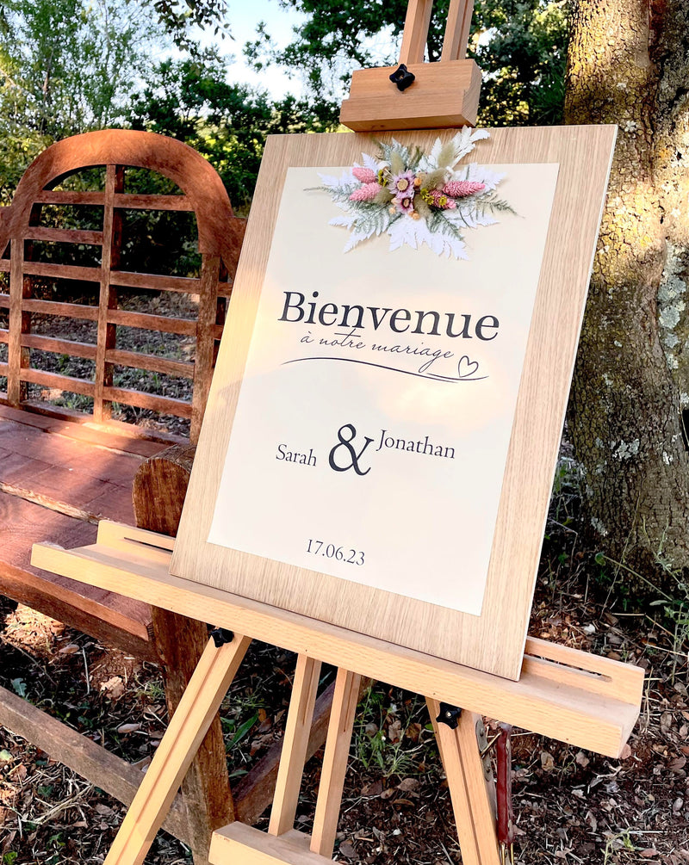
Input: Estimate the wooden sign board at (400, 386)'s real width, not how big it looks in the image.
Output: Approx. 1.3 ft
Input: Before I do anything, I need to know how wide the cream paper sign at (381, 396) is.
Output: Approx. 1.0 ft
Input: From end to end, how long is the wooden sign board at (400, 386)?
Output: Approx. 1.9 ft
